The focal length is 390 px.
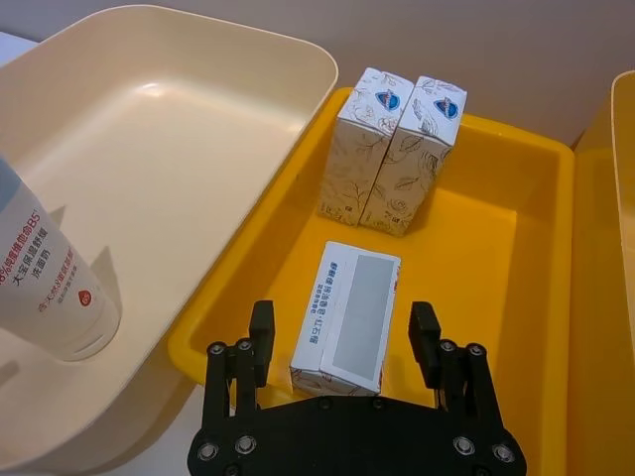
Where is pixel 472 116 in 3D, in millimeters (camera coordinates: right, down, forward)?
(115, -91, 291)

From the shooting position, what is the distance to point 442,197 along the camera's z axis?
33.1cm

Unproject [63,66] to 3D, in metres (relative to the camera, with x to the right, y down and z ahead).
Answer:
(-0.226, -0.152, 0.341)

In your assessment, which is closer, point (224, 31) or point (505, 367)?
point (505, 367)

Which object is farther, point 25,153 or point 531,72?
point 25,153

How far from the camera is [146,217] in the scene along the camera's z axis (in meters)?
0.315

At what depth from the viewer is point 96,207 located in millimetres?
319

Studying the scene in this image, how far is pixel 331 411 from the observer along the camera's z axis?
0.389 feet

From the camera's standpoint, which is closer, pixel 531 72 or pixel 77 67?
pixel 531 72

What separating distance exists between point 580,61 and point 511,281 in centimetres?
15.8

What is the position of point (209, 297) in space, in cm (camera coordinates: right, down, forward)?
(-5.5, 3.0, 19.6)

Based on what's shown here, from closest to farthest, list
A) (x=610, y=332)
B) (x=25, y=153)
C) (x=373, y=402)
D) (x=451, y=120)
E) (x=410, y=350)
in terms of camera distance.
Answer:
(x=373, y=402)
(x=610, y=332)
(x=451, y=120)
(x=410, y=350)
(x=25, y=153)

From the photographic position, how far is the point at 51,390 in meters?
0.236

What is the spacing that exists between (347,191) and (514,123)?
0.154 meters

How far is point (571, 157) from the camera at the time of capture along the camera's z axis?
0.267 meters

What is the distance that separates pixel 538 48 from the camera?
0.268 meters

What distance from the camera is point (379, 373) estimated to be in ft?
0.478

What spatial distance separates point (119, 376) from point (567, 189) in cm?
30.8

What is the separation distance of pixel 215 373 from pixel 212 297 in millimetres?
65

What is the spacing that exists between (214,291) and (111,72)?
30.4 centimetres

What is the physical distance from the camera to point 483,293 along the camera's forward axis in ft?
0.923

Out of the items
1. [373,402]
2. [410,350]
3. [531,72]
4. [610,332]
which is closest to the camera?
[373,402]

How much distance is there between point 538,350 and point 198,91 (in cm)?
37.5
